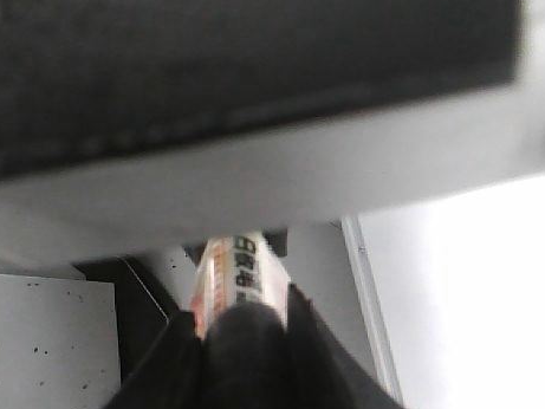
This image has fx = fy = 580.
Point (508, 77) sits 68 mm from the camera.
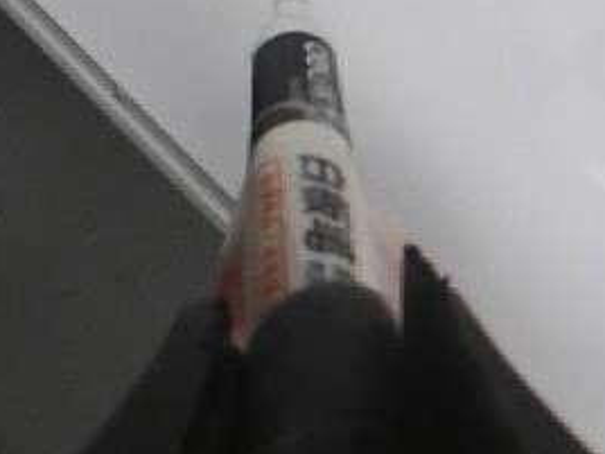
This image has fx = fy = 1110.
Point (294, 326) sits 105 mm from the camera.
